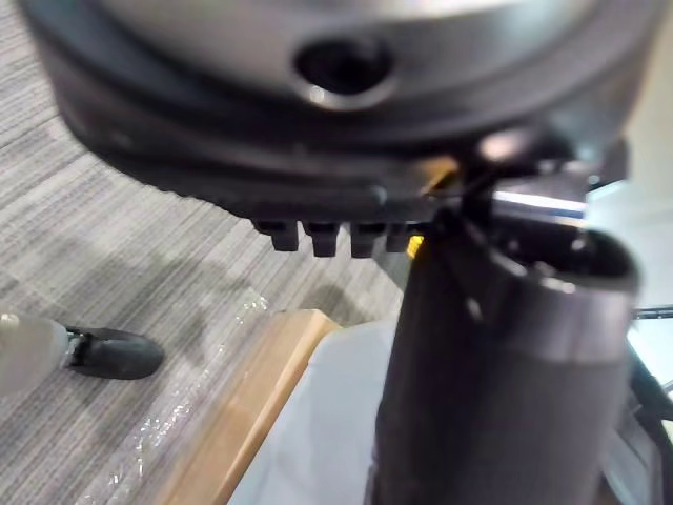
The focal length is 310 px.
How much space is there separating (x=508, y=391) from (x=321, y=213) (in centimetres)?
5.0

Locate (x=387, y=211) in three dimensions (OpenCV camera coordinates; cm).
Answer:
(0.8, -1.3, 6.7)

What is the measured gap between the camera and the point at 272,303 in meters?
0.677

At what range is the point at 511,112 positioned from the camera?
0.138 feet

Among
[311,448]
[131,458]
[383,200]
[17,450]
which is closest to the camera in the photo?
[383,200]

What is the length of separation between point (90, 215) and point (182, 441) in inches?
15.92

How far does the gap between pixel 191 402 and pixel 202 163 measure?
634 mm

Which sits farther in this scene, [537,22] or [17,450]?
[17,450]

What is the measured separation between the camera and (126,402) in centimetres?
51.0

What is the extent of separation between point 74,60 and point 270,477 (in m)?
0.393

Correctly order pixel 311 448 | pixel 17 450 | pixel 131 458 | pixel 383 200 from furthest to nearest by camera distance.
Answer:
pixel 131 458 → pixel 17 450 → pixel 311 448 → pixel 383 200

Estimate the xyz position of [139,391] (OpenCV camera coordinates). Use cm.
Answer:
(-35.1, 20.1, 52.2)

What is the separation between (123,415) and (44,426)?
0.320 ft

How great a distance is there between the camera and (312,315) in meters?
0.527

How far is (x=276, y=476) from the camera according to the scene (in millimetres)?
333

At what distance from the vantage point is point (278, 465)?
0.342m

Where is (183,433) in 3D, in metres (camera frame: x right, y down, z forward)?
(-0.291, 0.284, 0.548)

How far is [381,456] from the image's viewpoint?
0.203ft

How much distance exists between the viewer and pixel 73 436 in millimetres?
465

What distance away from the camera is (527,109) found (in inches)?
1.65

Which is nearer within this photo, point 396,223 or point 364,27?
point 364,27

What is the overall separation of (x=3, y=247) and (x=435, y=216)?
0.635 meters

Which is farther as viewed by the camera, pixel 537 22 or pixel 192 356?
pixel 192 356
